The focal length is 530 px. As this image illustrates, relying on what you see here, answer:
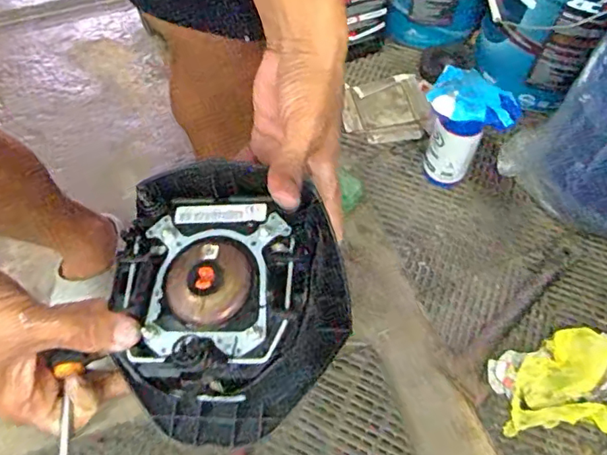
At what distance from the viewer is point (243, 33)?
0.499 m

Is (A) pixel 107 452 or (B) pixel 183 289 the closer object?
(B) pixel 183 289

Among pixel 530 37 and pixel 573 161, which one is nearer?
pixel 573 161

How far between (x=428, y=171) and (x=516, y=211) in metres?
0.180

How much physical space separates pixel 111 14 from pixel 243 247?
1113 millimetres

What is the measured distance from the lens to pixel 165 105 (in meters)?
1.150

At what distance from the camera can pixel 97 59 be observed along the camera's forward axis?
1.194 m

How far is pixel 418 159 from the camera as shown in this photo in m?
1.021

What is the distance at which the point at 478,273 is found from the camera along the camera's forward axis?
90.9 cm

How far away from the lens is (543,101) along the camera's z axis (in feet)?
3.307

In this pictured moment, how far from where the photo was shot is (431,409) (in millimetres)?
800

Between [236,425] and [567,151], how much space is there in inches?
28.96

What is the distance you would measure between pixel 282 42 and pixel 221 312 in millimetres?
188

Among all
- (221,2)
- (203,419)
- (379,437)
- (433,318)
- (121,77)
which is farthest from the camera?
(121,77)

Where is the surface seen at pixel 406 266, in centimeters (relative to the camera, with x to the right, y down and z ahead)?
(18.0, 6.5, 91.0)

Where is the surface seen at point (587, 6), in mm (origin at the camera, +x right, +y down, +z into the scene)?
(483, -377, 845)

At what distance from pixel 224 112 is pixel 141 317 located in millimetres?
323

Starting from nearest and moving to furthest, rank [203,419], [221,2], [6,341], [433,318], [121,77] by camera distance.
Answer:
[6,341]
[203,419]
[221,2]
[433,318]
[121,77]

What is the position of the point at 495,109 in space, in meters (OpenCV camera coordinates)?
(0.305, -0.188, 0.803)

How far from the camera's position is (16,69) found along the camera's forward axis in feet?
3.910

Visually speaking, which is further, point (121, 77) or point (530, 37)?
point (121, 77)

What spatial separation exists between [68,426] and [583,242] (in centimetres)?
87.0

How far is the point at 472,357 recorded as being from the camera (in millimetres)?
813
